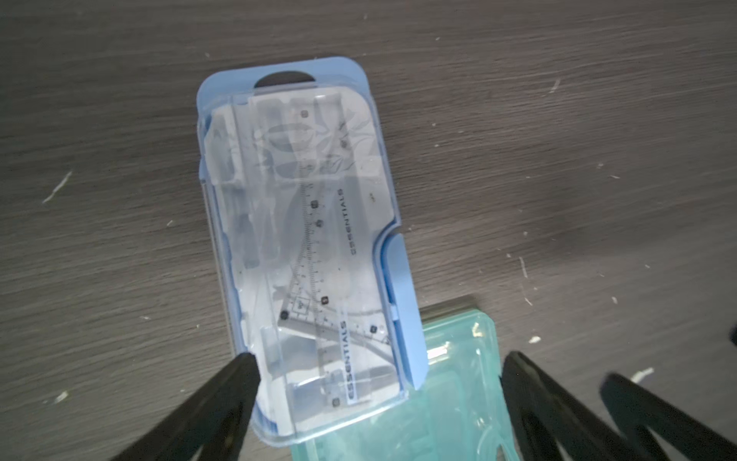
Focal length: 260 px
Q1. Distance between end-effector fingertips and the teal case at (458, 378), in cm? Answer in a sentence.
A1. The teal case at (458, 378) lies roughly 13.3 centimetres from the fingertips.

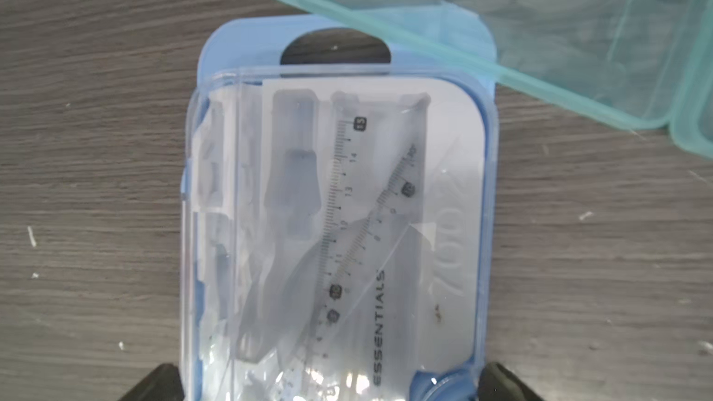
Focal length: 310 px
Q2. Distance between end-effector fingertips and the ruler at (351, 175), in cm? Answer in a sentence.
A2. The ruler at (351, 175) lies roughly 6.0 centimetres from the fingertips.

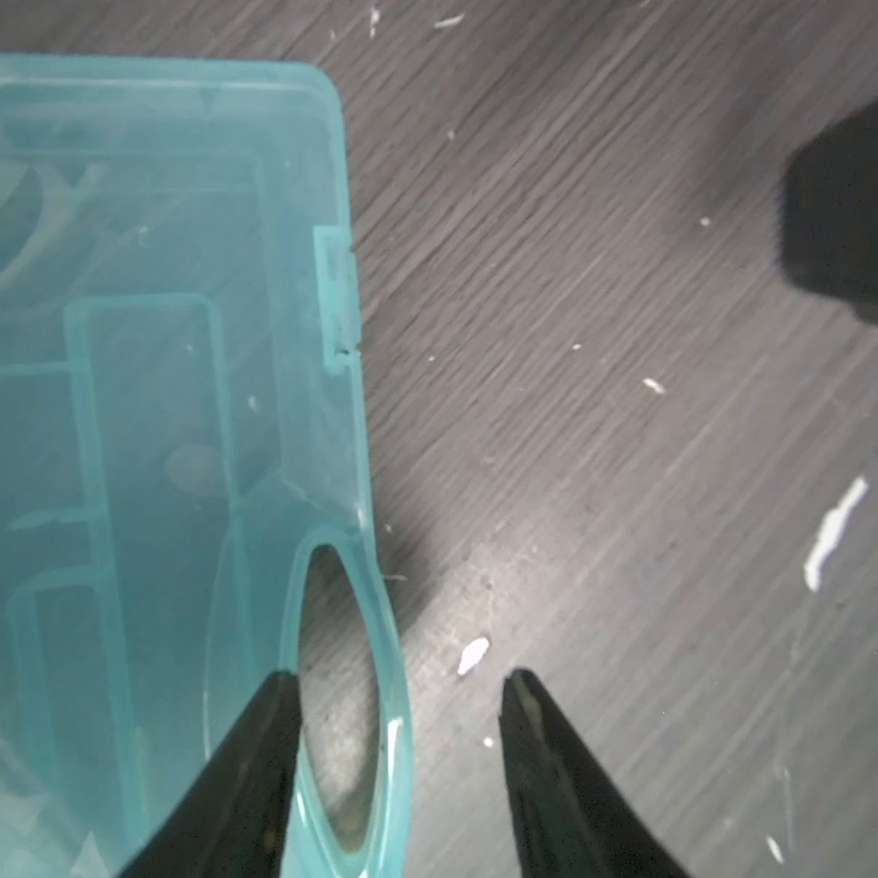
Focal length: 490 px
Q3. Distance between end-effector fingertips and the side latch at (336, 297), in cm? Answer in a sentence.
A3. The side latch at (336, 297) lies roughly 8.2 centimetres from the fingertips.

